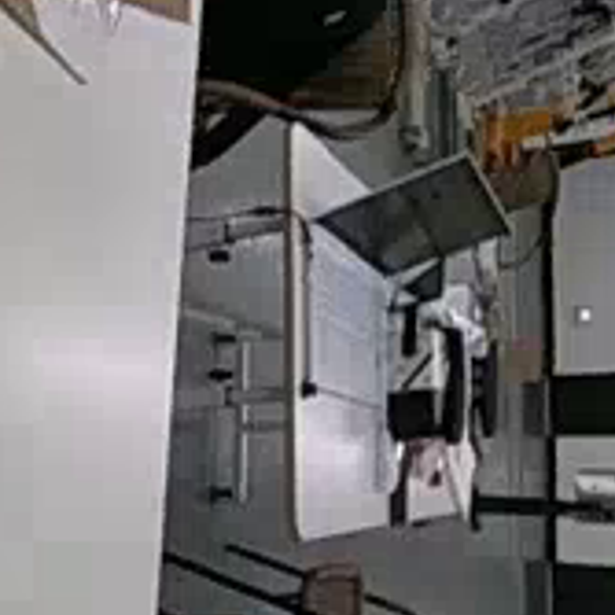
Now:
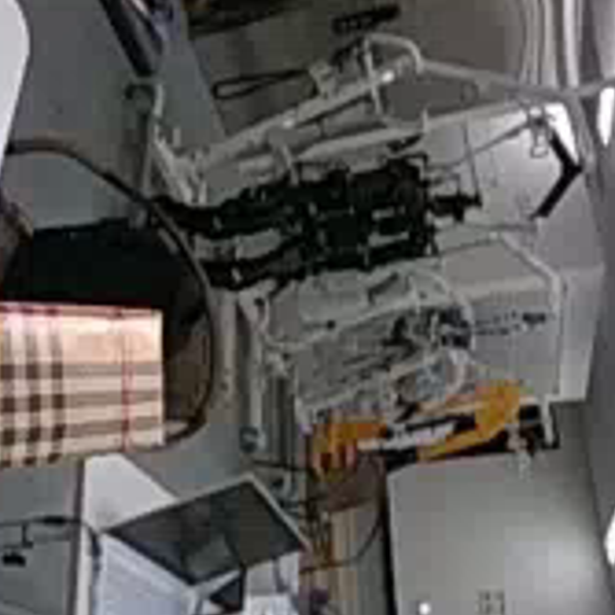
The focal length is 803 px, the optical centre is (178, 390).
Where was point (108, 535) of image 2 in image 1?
[316, 224]
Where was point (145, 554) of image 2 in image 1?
[348, 243]
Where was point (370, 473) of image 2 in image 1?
[543, 169]
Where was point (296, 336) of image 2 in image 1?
[464, 17]
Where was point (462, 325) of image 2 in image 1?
out of view
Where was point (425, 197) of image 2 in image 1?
out of view
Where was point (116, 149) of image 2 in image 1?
out of view
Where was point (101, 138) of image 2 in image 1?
out of view
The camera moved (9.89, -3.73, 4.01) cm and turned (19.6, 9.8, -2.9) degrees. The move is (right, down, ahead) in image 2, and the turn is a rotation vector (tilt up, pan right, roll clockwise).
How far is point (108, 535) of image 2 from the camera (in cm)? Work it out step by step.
Same point in image 1: (316, 224)
Lens distortion: small
Without the rotation = (316, 224) rotated by (-19.6, -9.8, 2.9) degrees = (176, 506)
Parallax in x = 176 - 108 = 68 px
Pixels from centre = 176 - 178 = -2 px
Depth = (focal length * move right - pixels from centre * move ahead) / parallax = (803 * 9.89 - (-2) * 4.01) / 68 = (7941.67 - (-8.02)) / 68 = 7949.69 / 68 = 116.9 cm
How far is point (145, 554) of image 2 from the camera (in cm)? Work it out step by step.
Same point in image 1: (348, 243)
Lens distortion: small
Without the rotation = (348, 243) rotated by (-19.6, -9.8, 2.9) degrees = (207, 526)
Parallax in x = 207 - 145 = 62 px
Pixels from centre = 207 - 178 = 29 px
Depth = (focal length * move right - pixels from centre * move ahead) / parallax = (803 * 9.89 - 29 * 4.01) / 62 = (7941.67 - 116.29) / 62 = 7825.38 / 62 = 126.2 cm
